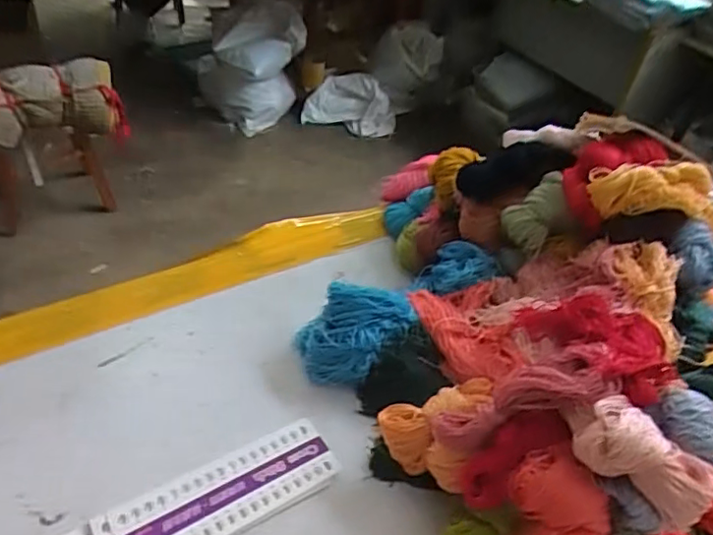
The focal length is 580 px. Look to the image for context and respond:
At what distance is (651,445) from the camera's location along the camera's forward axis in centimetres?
50.9

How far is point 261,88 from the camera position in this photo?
7.001 feet

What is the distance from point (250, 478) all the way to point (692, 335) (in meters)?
0.551

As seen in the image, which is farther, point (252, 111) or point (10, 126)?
point (252, 111)

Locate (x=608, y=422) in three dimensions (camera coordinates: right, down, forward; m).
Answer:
(0.229, 0.141, 0.520)

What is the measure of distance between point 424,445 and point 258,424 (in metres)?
0.210

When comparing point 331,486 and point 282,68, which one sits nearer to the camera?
point 331,486

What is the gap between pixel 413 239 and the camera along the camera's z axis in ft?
3.175

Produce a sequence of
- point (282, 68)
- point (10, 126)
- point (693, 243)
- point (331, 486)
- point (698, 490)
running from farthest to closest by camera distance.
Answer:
point (282, 68), point (10, 126), point (693, 243), point (331, 486), point (698, 490)

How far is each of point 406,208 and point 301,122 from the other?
4.692ft

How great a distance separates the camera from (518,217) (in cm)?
81.9

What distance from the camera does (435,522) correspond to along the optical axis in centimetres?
64.6

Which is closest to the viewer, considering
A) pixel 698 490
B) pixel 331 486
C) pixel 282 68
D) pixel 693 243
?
pixel 698 490

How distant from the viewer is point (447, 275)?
841 millimetres

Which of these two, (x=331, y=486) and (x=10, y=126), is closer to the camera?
(x=331, y=486)

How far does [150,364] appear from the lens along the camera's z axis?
0.763 meters

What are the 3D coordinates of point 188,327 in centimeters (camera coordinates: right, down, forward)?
(-22.7, 8.2, 79.8)

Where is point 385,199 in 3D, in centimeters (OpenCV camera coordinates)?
(5.6, -13.4, 114.0)

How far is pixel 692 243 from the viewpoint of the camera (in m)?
0.744

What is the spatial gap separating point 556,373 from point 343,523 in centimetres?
28.4

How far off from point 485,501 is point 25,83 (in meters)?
1.730

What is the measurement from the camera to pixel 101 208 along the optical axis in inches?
74.75

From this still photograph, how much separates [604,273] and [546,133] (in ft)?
0.912
